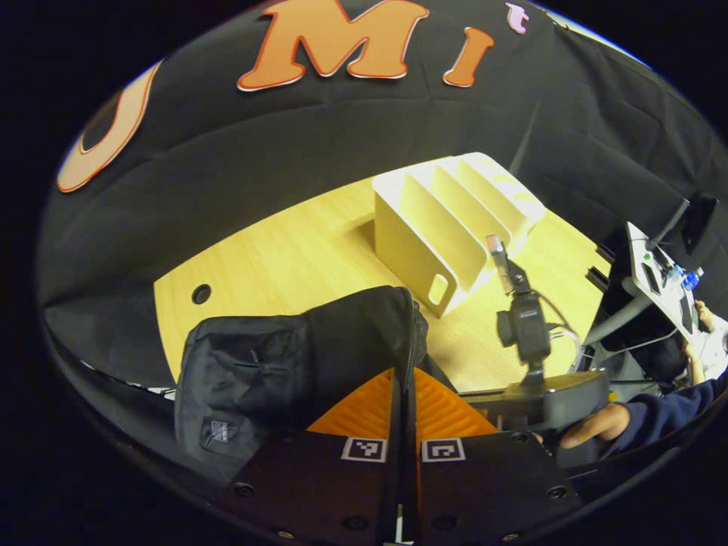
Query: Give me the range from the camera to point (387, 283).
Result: 498 millimetres
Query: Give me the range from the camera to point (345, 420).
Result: 86 millimetres
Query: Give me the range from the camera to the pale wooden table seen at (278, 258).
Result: 536 millimetres
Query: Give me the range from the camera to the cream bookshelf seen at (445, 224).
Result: 408 millimetres
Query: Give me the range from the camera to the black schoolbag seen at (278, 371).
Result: 339 millimetres
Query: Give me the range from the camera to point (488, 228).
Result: 432 millimetres
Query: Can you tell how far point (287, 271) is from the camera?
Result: 513 millimetres
